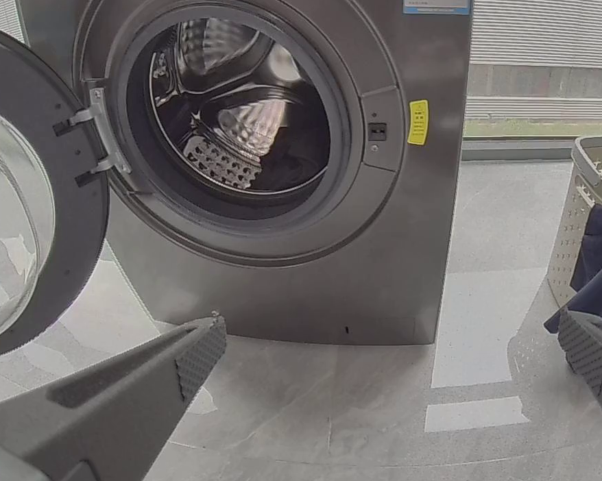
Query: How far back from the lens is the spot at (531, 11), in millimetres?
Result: 801
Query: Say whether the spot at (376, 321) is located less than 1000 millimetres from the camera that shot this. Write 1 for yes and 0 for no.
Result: 1
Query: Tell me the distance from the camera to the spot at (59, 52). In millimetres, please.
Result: 412
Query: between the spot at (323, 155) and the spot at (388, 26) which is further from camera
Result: spot at (323, 155)
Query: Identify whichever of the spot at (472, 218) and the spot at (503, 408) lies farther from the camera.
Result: spot at (472, 218)
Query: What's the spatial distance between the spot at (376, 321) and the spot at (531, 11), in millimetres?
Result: 1036
